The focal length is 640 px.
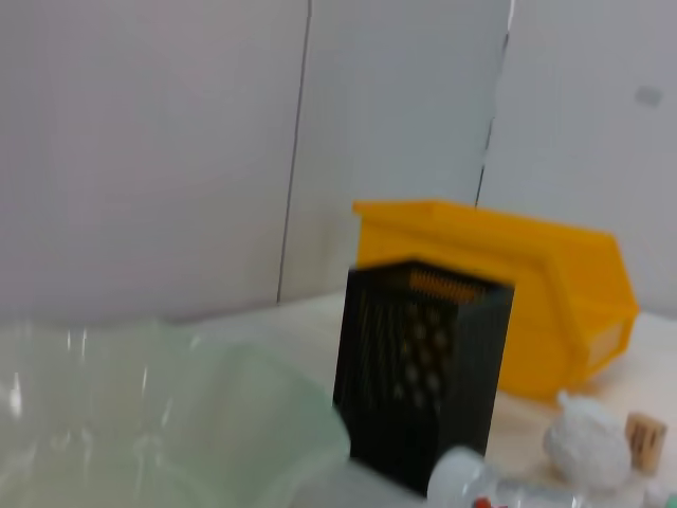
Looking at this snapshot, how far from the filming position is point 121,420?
37.9 centimetres

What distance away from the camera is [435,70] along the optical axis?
2.613 feet

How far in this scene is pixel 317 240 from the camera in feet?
2.288

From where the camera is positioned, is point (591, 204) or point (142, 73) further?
point (591, 204)

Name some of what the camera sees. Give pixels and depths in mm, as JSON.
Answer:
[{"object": "pen holder", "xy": [423, 393], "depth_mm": 345}, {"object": "bin", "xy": [550, 274], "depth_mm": 465}, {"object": "paper ball", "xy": [588, 450], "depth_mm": 377}]

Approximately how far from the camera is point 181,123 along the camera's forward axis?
530mm

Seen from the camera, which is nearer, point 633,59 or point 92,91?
point 92,91

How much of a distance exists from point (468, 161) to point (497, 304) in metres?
0.586

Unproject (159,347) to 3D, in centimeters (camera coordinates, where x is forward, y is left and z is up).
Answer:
(40.2, 10.7, -5.7)

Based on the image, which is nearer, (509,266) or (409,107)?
(509,266)

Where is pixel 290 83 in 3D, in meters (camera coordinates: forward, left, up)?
(0.615, 0.039, 0.165)

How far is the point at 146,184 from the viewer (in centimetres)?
51.8

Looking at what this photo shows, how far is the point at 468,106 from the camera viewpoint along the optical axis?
0.880 m

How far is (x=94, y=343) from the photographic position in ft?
1.287

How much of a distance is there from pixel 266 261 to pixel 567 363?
303mm

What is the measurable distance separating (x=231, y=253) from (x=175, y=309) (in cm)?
7.5

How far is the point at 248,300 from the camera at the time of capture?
0.636m

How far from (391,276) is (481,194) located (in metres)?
0.596
